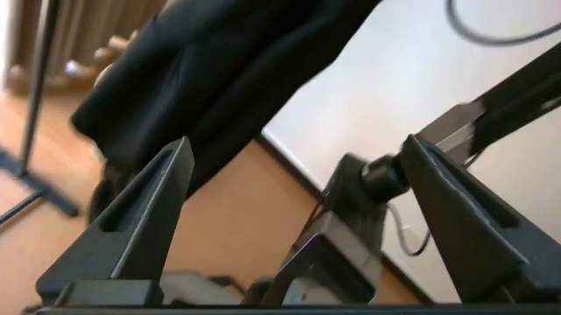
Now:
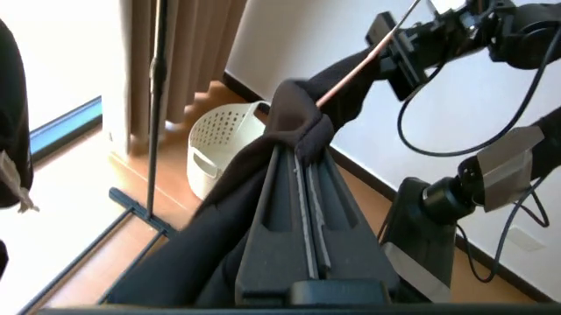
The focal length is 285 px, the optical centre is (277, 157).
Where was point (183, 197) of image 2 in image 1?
[77, 157]
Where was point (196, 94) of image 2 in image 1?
[113, 39]
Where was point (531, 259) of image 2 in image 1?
[416, 256]
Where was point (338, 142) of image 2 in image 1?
[268, 127]
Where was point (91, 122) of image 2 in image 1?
out of view
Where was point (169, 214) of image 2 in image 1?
[52, 175]
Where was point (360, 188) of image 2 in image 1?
[283, 177]
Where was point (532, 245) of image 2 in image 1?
[419, 244]
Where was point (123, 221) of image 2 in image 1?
out of view
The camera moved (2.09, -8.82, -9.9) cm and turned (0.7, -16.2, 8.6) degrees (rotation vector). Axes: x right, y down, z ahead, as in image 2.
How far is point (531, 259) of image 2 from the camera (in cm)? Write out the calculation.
In image 1: (416, 256)
Lens distortion: too large to triangulate
Depth by eye ≈ 156.7 cm
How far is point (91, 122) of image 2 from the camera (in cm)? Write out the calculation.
In image 1: out of view, so can't triangulate
Depth by eye ≈ 136.7 cm
